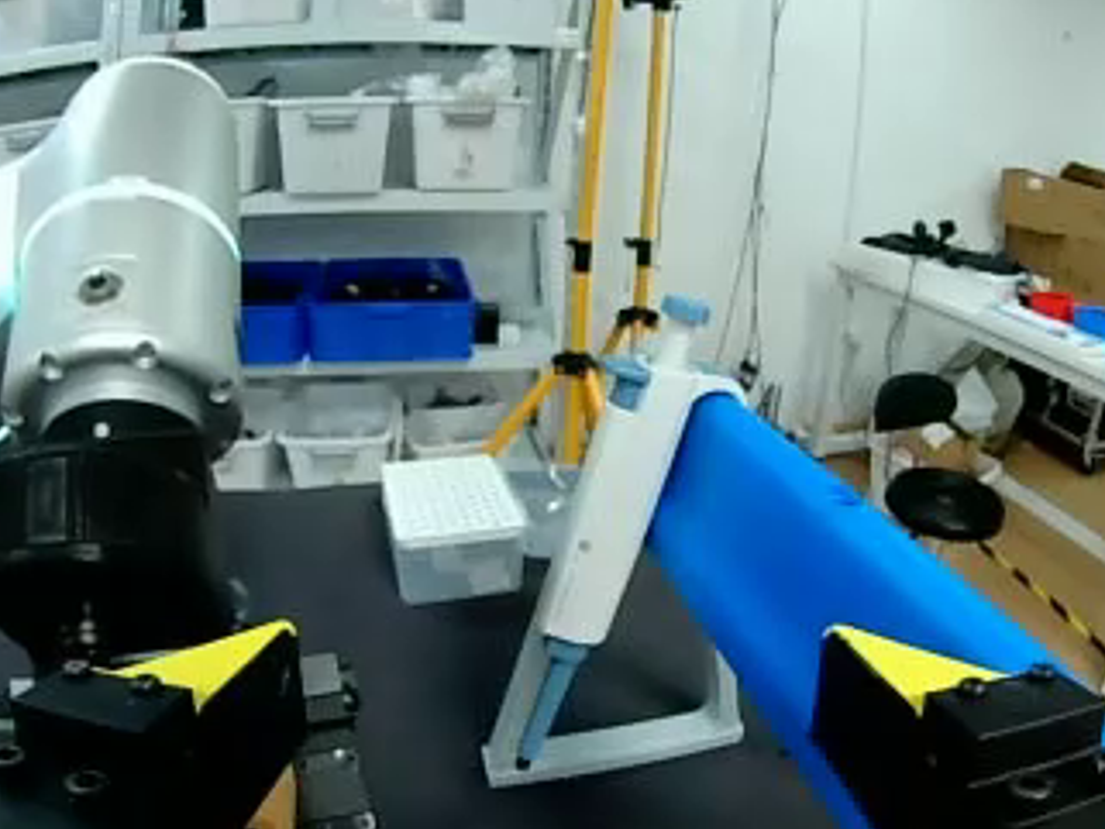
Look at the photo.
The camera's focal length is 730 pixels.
The physical width of the white tip box at <445, 521> comes out to 11 cm.
Given the pipette at <600, 521> and the white tip box at <445, 521>, the farther one from the lens is the white tip box.
Measured in 3D, the distance from the pipette at <600, 521> to the white tip box at <445, 521> is 31 cm.
